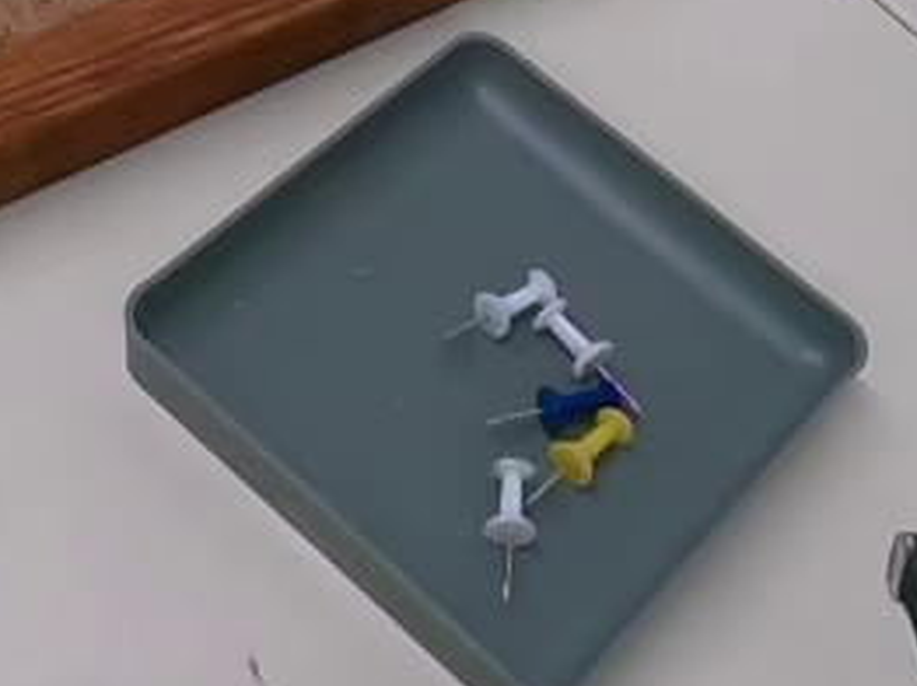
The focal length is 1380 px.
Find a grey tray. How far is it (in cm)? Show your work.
Pixel: (285, 337)
Edge pixels: (284, 180), (703, 542)
Apparent span = sqrt((703 - 284)^2 + (542 - 180)^2) = 554 px
Actual span ≈ 9.1 cm
Distance from the camera = focal length * actual span / apparent span = 1380 * 9.1 / 554 = 22.7 cm
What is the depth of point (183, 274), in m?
0.223
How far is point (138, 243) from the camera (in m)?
0.231
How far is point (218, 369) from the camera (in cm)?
22.2
